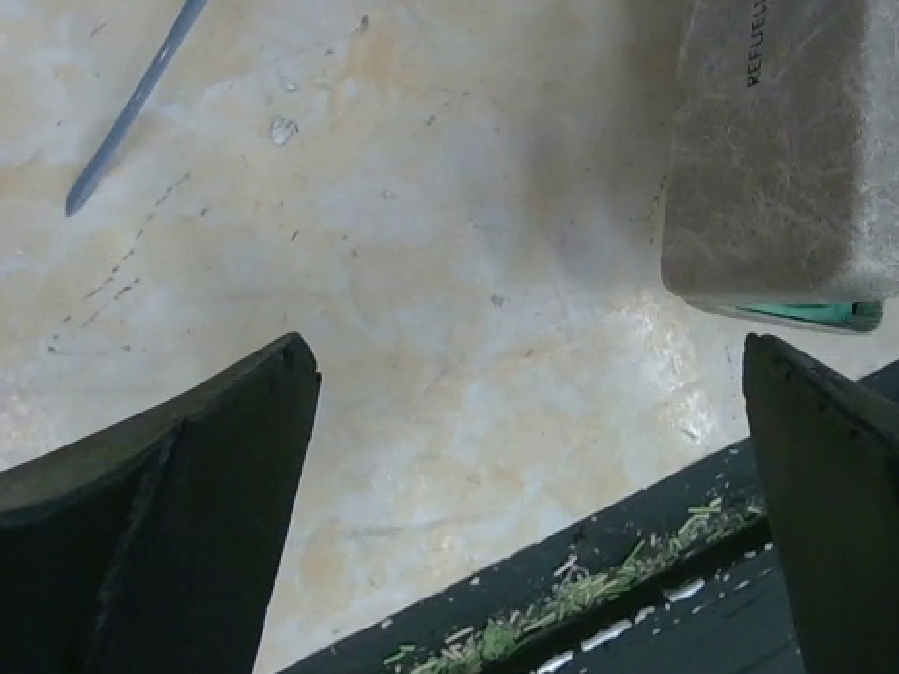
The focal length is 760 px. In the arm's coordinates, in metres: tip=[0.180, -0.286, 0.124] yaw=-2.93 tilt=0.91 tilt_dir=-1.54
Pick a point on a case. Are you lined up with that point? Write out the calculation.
Case: at (795, 45)
Where the gripper would land if lowered vertically: (457, 320)
Offset right in the picture ~ 0.060 m
Offset up in the picture ~ 0.066 m
Picture right, in the arm's axes = (cos(yaw), sin(yaw)) = (cos(-2.93), sin(-2.93)) = (-0.978, -0.210)
Picture up, in the arm's axes = (-sin(yaw), cos(yaw)) = (0.210, -0.978)
Move = offset right * picture right + offset up * picture up = 0.060 * (-0.978, -0.210) + 0.066 * (0.210, -0.978) = (-0.045, -0.077) m
Target = tip + move = (0.180, -0.286) + (-0.045, -0.077) = (0.135, -0.363) m
Length of the move = sqrt((-0.045)**2 + (-0.077)**2) = 0.089 m
Lined up (within 0.02 m)? 0.089 >= 0.02, so no
